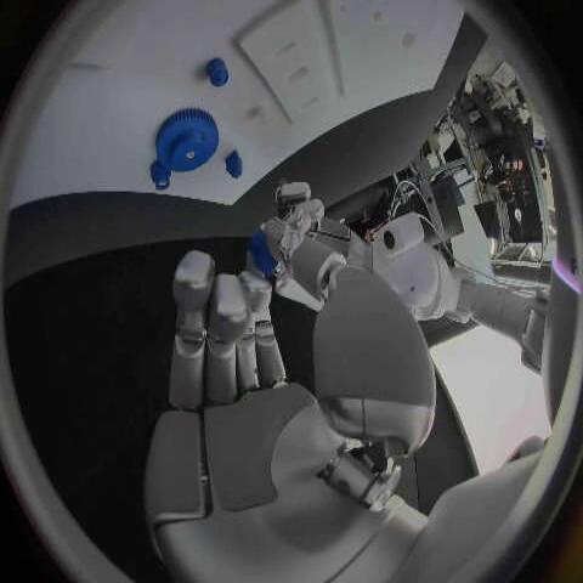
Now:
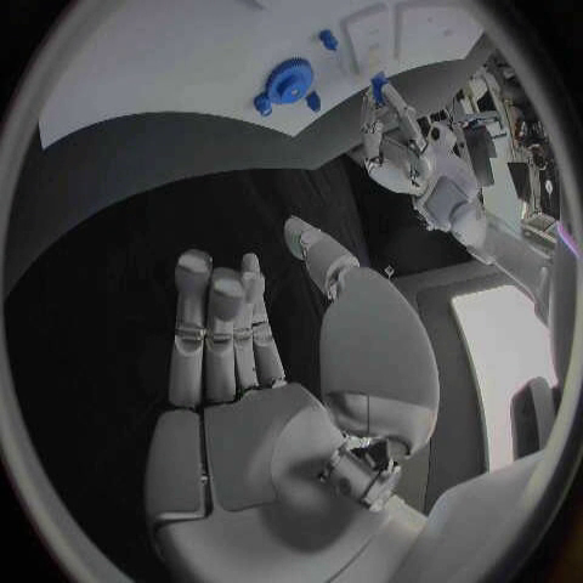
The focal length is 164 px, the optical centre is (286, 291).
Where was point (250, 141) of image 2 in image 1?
[176, 212]
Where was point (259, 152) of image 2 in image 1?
[195, 222]
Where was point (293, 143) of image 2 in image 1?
[237, 212]
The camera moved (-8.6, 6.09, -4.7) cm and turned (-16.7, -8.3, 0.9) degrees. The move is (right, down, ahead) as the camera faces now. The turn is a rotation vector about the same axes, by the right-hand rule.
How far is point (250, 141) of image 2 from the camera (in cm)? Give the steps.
In image 1: (176, 212)
Lens distortion: too large to triangulate
Depth ≈ 25.7 cm
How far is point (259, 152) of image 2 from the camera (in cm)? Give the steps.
In image 1: (195, 222)
Lens distortion: too large to triangulate
Depth ≈ 32.1 cm
